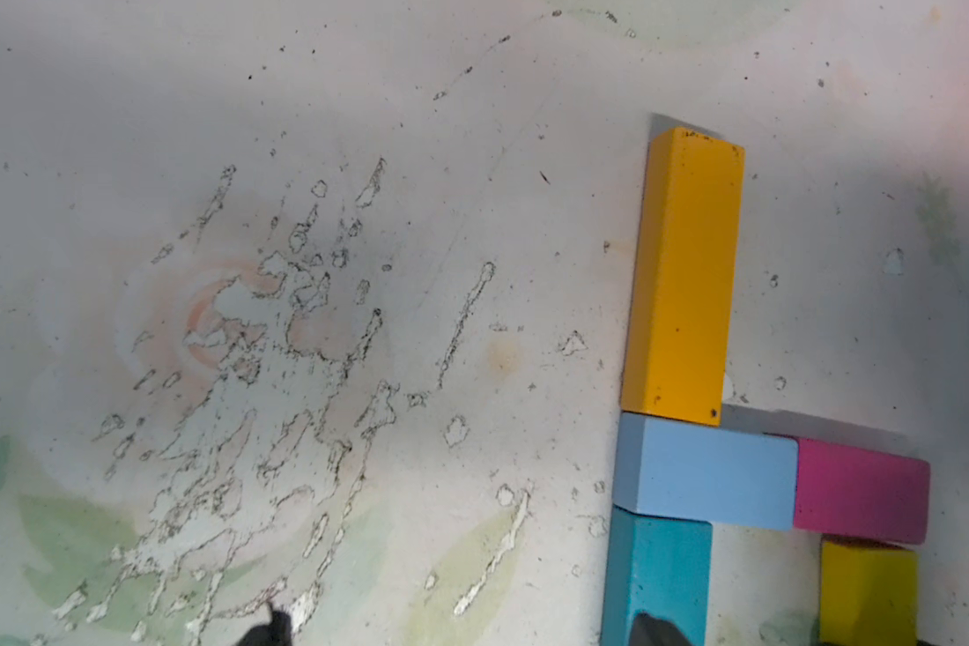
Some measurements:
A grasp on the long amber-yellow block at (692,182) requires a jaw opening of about 32 mm.
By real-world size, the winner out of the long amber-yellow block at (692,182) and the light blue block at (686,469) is the long amber-yellow block.
